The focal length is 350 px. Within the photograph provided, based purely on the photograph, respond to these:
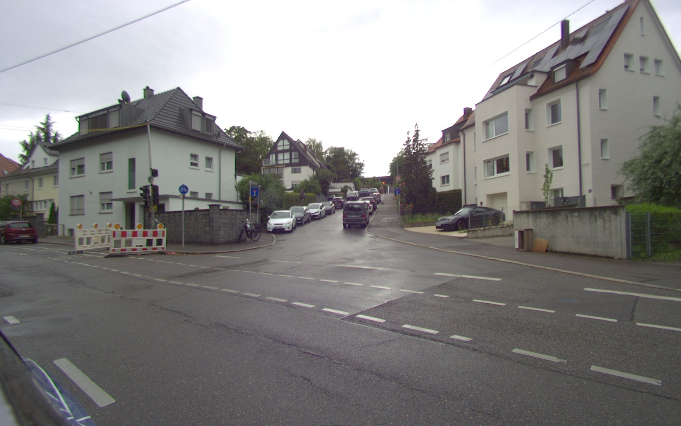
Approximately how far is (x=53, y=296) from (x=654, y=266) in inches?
530

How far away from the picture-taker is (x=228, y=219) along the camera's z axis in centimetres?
1799

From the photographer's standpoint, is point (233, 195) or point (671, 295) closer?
point (671, 295)

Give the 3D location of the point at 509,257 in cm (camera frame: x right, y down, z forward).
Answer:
(537, 136, 1091)

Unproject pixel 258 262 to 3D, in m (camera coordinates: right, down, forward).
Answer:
(-2.64, 1.70, 12.22)

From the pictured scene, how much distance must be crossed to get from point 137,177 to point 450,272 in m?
23.6

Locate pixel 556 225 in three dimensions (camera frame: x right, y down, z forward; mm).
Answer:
(7693, 482, 12315)

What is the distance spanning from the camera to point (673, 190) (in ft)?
38.4

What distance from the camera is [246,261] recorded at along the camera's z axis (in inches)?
496

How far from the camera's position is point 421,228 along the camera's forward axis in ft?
84.2

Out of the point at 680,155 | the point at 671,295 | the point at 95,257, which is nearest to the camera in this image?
the point at 671,295

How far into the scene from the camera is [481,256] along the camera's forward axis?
11.5 m

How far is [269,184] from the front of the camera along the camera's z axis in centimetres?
2961

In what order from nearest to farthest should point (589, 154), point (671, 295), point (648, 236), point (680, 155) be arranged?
point (671, 295) < point (648, 236) < point (680, 155) < point (589, 154)

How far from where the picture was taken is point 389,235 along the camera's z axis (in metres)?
21.6

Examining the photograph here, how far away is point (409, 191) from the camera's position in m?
31.0

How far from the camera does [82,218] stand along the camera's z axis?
2832cm

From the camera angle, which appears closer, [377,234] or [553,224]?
[553,224]

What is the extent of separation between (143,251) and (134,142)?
44.6ft

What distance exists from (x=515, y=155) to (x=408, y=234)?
34.2ft

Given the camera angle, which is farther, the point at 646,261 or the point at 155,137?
the point at 155,137

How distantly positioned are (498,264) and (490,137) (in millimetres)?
21798

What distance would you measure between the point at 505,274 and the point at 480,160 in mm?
22642
